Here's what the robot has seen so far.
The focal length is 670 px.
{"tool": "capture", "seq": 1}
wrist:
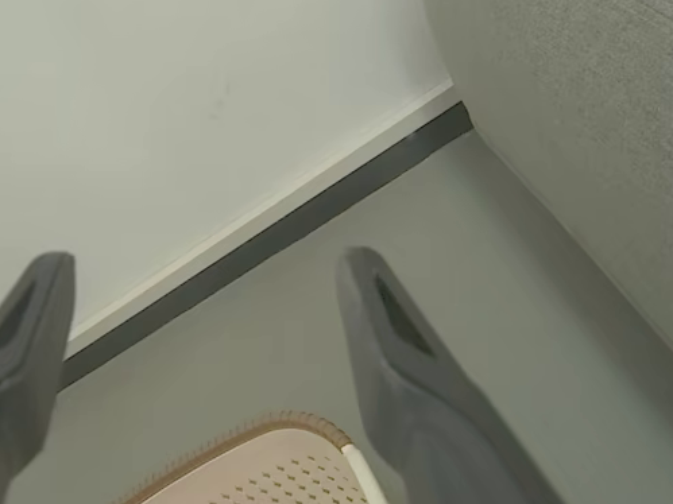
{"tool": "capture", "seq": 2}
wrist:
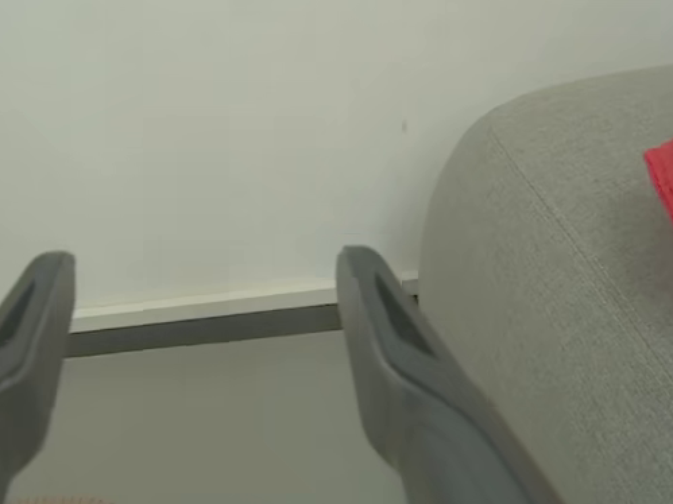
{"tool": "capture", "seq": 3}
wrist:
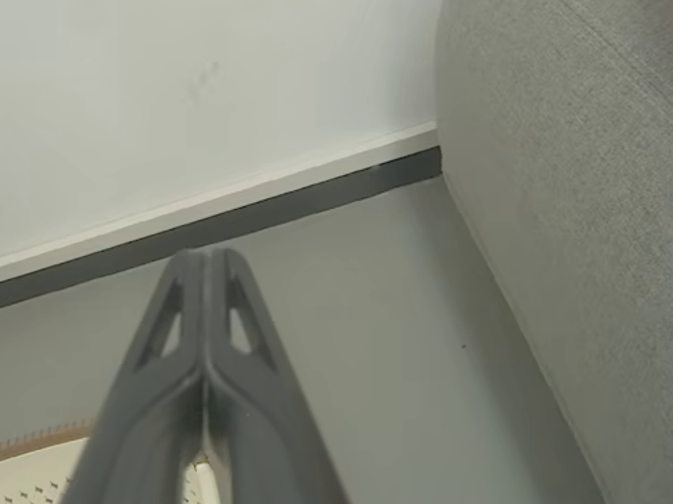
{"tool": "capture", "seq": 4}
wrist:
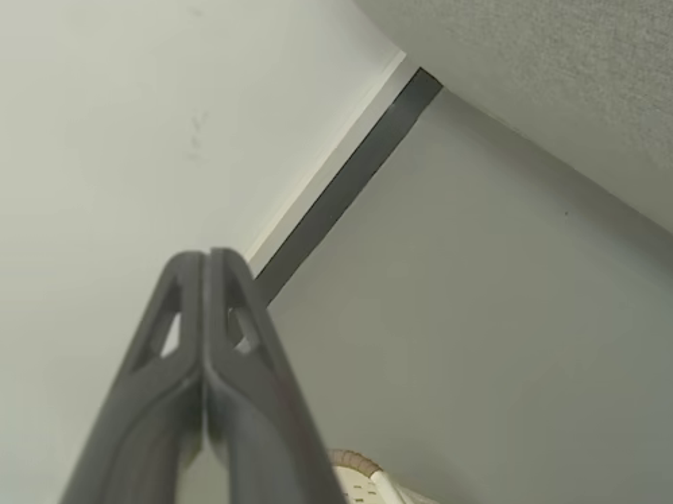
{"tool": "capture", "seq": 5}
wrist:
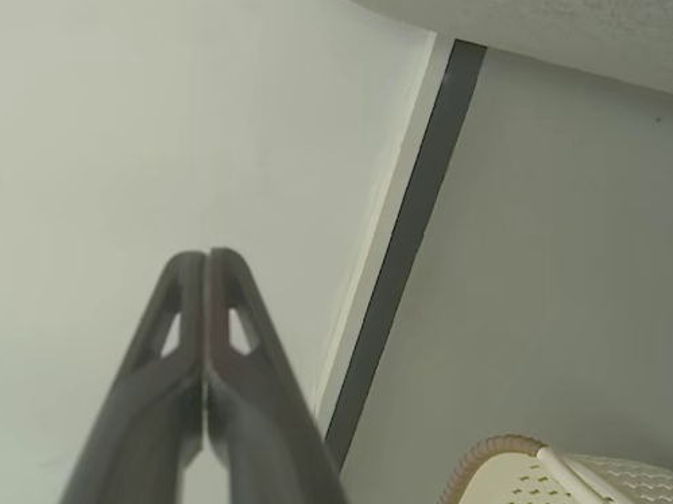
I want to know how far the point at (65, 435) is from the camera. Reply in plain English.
Around 706mm.
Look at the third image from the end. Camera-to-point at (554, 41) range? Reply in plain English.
Approximately 353mm.
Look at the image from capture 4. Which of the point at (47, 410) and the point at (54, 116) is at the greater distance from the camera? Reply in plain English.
That's the point at (47, 410).
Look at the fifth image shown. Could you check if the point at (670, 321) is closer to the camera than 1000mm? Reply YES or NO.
YES
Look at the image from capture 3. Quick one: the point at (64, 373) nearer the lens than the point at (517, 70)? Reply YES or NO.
NO
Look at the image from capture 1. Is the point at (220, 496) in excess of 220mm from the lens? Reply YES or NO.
YES
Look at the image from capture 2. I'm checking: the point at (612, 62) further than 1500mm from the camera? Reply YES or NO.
NO
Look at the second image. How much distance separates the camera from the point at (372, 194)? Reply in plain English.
The point at (372, 194) sits about 697mm away.
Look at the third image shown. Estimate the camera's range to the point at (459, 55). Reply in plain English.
Looks like 453mm.
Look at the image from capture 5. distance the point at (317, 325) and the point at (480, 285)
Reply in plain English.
Estimated: 186mm.
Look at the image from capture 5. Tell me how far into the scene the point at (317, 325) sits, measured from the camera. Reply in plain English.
Close to 775mm.
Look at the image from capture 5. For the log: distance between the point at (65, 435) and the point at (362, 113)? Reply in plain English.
473mm or so.
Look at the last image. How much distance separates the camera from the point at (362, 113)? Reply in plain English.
The depth is 675mm.
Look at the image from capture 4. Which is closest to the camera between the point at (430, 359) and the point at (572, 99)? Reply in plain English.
The point at (572, 99), I think.
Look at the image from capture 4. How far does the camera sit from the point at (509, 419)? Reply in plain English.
The depth is 555mm.
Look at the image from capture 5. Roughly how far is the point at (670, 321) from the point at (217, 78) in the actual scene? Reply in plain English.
Close to 416mm.
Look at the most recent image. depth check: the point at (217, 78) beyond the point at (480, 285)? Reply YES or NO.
NO
